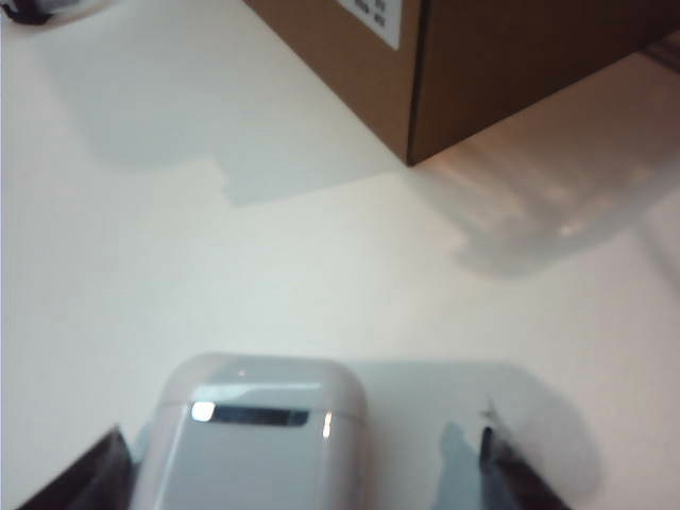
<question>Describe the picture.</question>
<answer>A glossy white rounded case sits between dark gripper tips on a white surface, with part of a brown box bearing a white label behind it.</answer>
<question>distance from camera to the table at (214, 267), in centimeters?</question>
<answer>About 14.6 centimetres.</answer>
<question>In the actual world, the table at (214, 267) is how far from the spot at (453, 153), in centimeters?</question>
<answer>About 8.8 centimetres.</answer>
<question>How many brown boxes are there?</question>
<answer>Just one.</answer>
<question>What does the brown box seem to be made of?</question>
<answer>It seems to be made of cardboard.</answer>
